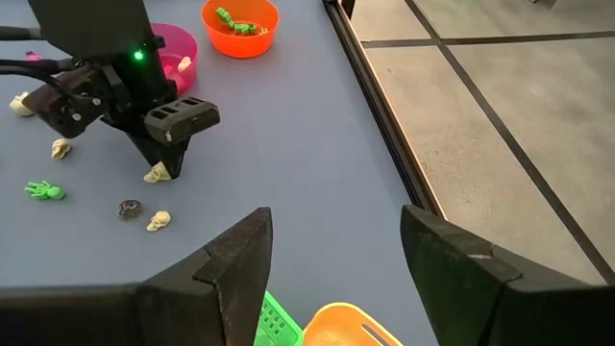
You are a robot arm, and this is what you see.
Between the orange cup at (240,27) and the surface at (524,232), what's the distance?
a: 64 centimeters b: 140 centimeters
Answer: b: 140 centimeters
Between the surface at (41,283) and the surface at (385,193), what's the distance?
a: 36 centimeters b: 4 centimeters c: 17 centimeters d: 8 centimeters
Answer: a: 36 centimeters
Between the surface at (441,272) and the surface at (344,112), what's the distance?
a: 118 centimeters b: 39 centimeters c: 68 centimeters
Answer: b: 39 centimeters
